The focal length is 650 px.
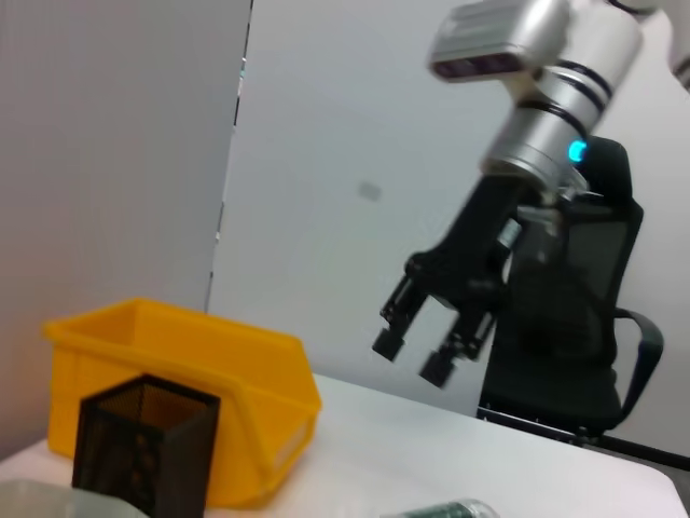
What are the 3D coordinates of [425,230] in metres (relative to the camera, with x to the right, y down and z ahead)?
(0.115, -0.041, 0.863)

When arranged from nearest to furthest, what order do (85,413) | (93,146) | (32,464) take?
1. (85,413)
2. (32,464)
3. (93,146)

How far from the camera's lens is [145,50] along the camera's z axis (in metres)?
0.67

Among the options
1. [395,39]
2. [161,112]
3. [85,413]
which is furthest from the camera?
[395,39]

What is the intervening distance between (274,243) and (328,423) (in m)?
0.27

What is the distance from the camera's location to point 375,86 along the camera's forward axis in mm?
843

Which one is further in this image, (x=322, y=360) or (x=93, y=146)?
(x=322, y=360)

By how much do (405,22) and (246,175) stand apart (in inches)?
11.21

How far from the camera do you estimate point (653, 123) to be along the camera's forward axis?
2252 millimetres

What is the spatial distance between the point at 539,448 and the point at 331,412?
0.811 ft

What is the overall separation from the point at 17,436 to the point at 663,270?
2.24 m

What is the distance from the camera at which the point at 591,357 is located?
2.21m

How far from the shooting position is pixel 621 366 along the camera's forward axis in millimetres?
2262

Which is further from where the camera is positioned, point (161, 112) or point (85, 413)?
point (161, 112)

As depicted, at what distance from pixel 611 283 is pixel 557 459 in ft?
5.24

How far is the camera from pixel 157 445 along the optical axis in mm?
430

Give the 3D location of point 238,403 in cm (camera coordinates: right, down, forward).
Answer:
(-7.6, 10.9, 50.5)

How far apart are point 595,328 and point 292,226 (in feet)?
5.33

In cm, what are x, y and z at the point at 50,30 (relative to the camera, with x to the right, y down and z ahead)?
(-23.6, -19.0, 54.5)

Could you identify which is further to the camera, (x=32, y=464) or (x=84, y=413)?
(x=32, y=464)

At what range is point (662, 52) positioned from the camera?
221.0 centimetres

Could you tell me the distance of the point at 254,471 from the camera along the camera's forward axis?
1.705 ft

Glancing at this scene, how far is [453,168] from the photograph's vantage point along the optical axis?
0.84 metres
